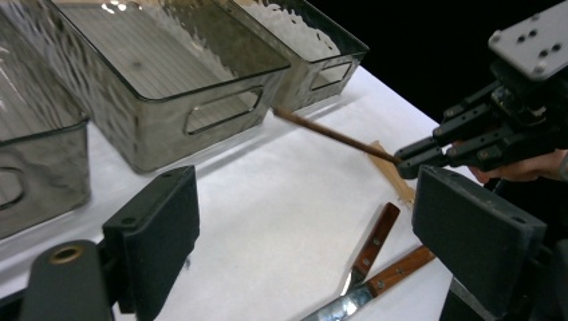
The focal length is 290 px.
Which is closest to the camera between point (117, 198) and point (525, 248)? Answer in a sentence.
Answer: Point (525, 248) is the nearer one.
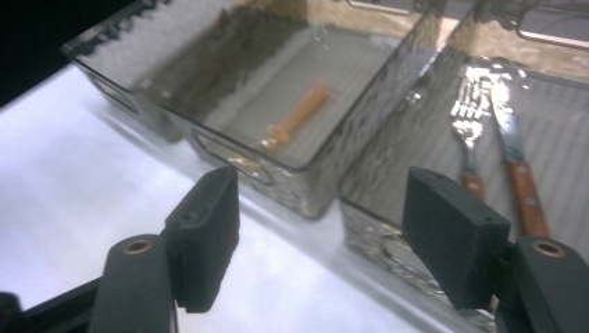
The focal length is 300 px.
Which is closest to the camera between point (278, 278) and point (513, 124)? Answer in a sentence.
Answer: Point (278, 278) is the nearer one.
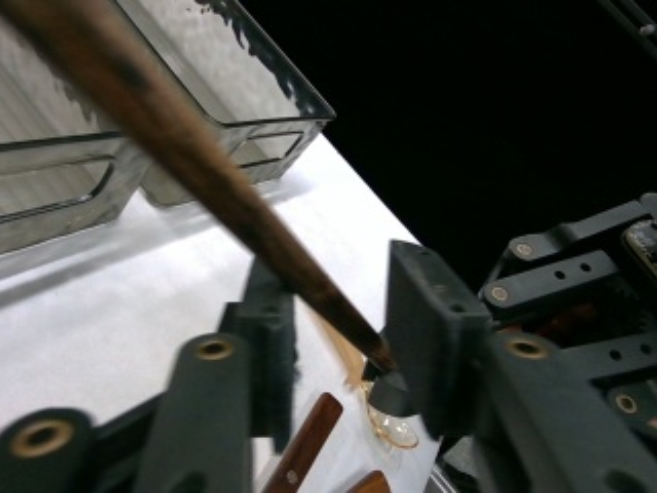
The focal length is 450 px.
Which is closest to the camera between point (208, 288) and point (477, 344)? Answer in a sentence.
Answer: Point (477, 344) is the nearer one.
